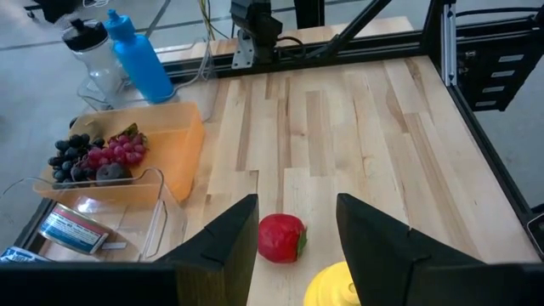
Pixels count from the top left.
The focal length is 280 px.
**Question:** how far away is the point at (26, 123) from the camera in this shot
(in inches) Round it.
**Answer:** 85 inches

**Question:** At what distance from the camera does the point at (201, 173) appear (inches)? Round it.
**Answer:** 20 inches

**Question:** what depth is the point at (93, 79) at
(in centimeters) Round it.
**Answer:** 51 centimeters

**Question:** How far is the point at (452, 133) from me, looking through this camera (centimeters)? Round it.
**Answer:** 46 centimeters

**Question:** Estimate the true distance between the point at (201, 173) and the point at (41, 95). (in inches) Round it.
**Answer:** 108 inches

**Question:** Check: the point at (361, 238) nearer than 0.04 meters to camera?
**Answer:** No

